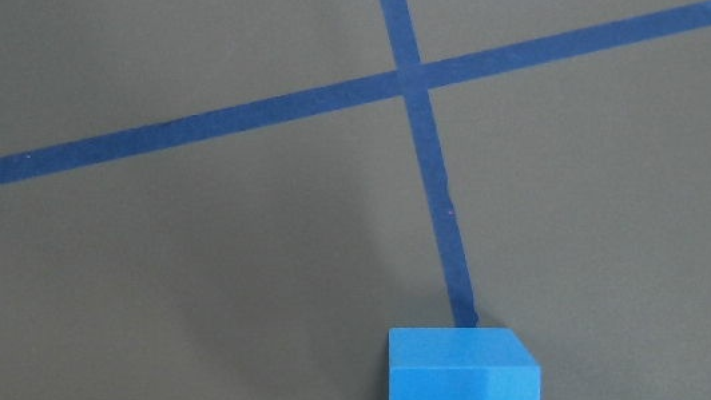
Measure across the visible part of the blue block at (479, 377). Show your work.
Actual span ≈ 4.8 cm
Opposite edges: (389, 377), (539, 377)
Span in pixels = 539 - 389 = 150 px
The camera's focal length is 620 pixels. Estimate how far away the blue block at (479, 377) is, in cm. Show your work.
Depth = focal length * actual span / span in pixels = 620 * 4.8 / 150 = 19.8 cm
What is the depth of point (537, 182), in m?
0.247
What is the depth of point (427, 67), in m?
0.241
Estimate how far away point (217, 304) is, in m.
0.241
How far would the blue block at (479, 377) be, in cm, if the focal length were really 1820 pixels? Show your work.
Depth = focal length * actual span / span in pixels = 1820 * 4.8 / 150 = 58.2 cm
